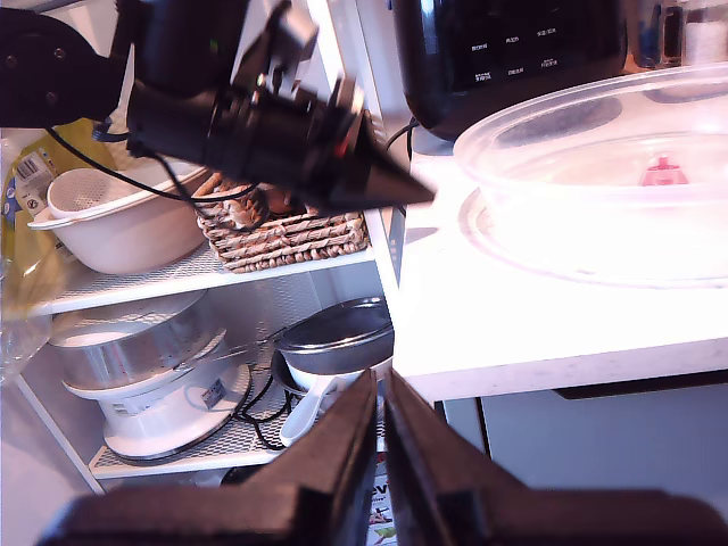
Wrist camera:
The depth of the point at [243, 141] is three hundred twenty-six millimetres.
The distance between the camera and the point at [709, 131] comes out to four hundred fifty-five millimetres.
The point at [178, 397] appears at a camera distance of eight hundred forty-six millimetres.
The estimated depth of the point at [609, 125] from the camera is four hundred eighty-nine millimetres.
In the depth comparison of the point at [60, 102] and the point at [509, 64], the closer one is the point at [60, 102].
